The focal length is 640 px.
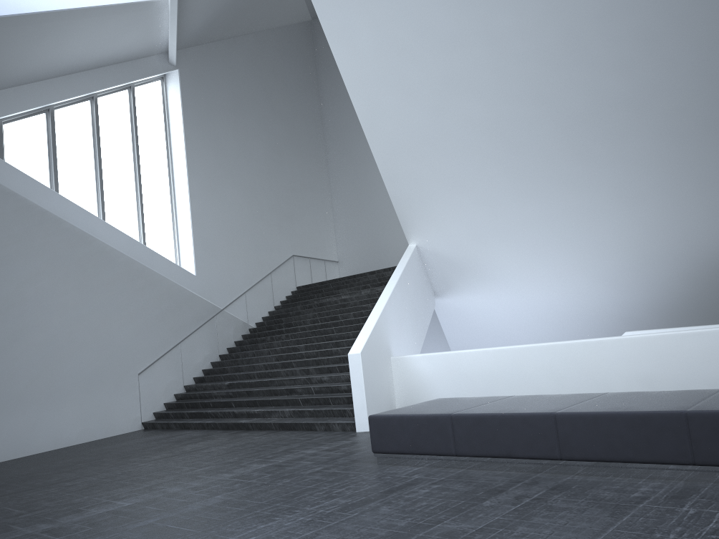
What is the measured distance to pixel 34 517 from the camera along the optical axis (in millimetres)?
6552

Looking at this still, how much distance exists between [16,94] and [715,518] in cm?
1383

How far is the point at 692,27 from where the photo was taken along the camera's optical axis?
835cm

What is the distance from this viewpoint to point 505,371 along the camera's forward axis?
10.5 metres

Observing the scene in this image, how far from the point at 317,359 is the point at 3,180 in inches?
286

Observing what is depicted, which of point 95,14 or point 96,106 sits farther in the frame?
point 96,106

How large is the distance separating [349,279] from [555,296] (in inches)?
288

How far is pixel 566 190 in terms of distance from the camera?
11876mm

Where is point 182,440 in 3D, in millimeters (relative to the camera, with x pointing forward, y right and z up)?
(11677, -3249, -3150)

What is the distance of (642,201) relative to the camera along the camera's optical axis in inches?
440

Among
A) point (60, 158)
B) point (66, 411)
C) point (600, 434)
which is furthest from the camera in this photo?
point (60, 158)

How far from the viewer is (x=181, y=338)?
53.4 feet

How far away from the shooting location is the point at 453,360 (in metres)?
11.1

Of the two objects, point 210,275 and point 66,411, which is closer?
point 66,411

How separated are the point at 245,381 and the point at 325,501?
8.85m

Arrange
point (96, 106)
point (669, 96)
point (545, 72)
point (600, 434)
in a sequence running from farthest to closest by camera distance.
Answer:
point (96, 106), point (545, 72), point (669, 96), point (600, 434)

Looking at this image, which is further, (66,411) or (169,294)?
(169,294)

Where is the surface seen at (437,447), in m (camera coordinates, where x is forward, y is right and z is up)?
(6.78, 0.84, -1.90)

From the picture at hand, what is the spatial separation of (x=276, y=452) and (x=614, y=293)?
8.34 meters

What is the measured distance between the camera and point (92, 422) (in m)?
13.4

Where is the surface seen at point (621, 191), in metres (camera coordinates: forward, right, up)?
(11.22, 4.63, 1.38)

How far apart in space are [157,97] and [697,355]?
49.1 ft

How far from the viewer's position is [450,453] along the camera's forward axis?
667 centimetres
